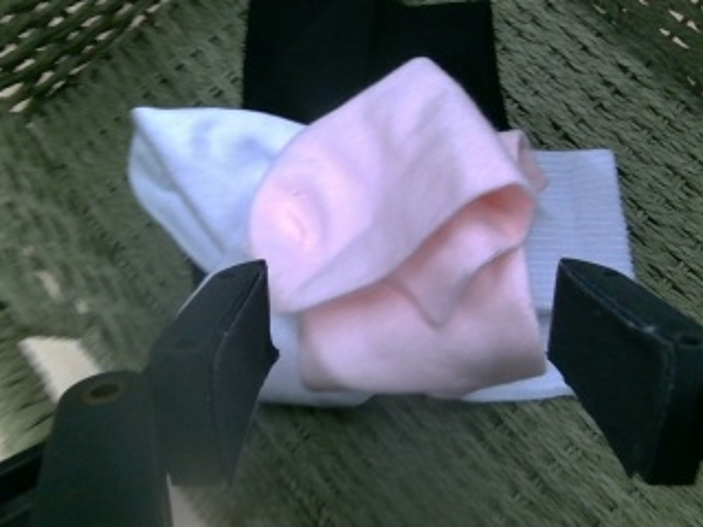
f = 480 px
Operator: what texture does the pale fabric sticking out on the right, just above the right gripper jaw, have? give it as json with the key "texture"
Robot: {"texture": "ribbed"}
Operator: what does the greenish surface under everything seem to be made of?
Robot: woven wicker-like strands
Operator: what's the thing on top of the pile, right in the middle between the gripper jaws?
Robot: it looks like a pale pink sock, folded over on itself.
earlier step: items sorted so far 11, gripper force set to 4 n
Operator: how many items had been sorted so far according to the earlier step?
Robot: 11 items had been sorted so far.
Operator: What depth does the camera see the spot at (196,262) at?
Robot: I'd estimate 204 millimeters.
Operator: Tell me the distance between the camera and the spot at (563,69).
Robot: Somewhere near 214 millimeters.
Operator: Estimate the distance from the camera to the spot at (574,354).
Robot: It's 91 millimeters away.
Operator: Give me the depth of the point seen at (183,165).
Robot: Looks like 198 millimeters.
